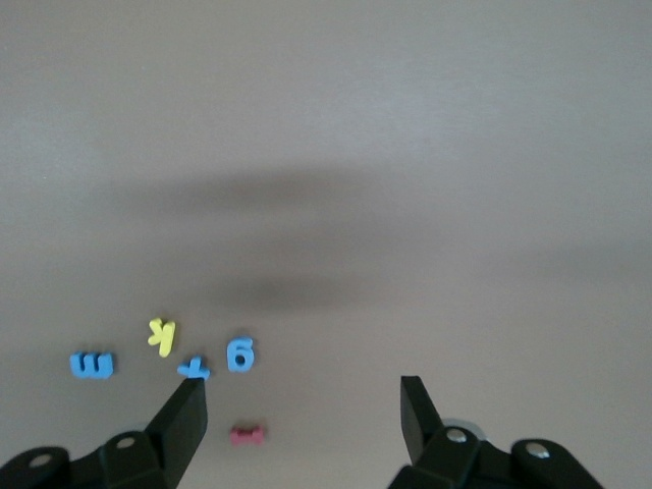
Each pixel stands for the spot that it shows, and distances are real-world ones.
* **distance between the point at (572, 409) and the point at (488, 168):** 10 inches.
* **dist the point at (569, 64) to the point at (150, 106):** 13 inches.
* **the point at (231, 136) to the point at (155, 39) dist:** 4 inches.
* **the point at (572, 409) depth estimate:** 15 inches.
